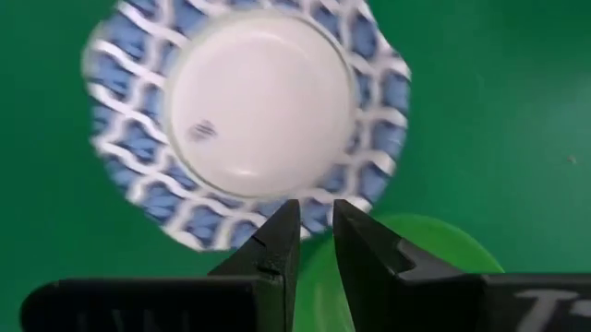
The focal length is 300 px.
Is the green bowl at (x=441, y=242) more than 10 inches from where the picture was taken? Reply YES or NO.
NO

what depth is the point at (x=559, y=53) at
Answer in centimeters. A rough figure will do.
About 21 centimeters

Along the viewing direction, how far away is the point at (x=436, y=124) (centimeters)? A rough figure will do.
About 20 centimeters

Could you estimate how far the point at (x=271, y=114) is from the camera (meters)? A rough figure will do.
About 0.21 meters

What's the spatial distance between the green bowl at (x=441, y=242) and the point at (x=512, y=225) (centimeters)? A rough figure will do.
About 5 centimeters

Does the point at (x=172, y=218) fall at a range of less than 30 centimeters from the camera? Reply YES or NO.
YES

